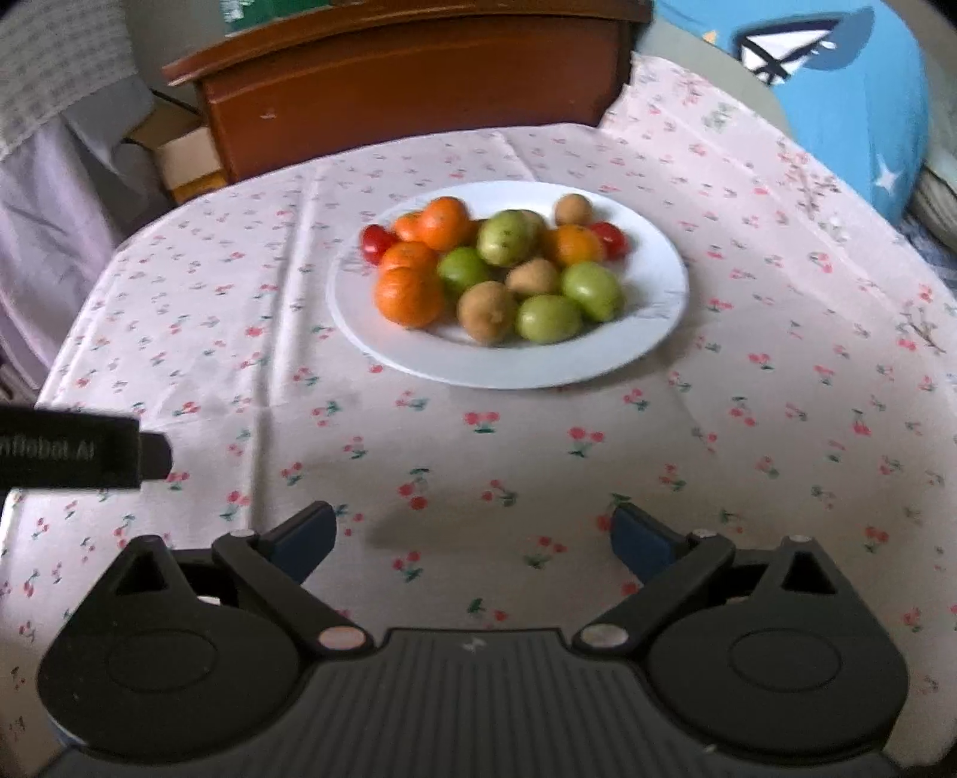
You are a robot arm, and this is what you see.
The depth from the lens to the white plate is twenty centimetres.
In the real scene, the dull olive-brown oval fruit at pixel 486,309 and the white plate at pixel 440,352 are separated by three centimetres, point to point.
